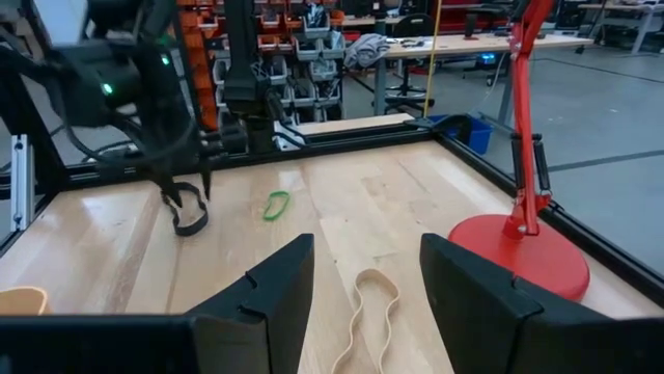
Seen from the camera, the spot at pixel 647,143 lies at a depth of 102 inches.
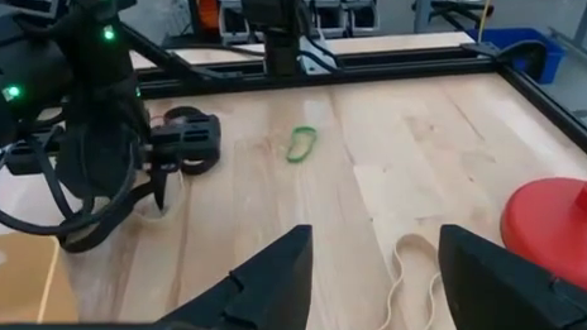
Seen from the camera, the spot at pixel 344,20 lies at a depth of 86 inches.
